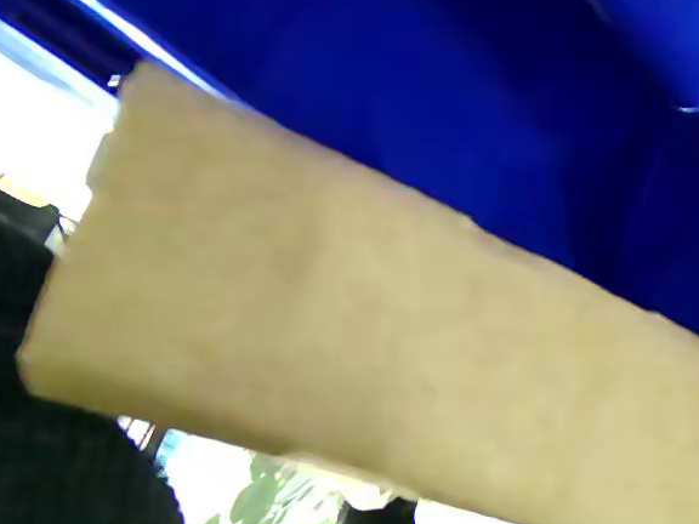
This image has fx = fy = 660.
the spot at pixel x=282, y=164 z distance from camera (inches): 3
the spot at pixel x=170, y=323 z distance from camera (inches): 3
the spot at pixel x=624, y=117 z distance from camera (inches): 11
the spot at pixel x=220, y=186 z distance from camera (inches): 3
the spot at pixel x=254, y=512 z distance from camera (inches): 33
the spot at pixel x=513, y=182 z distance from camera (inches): 9
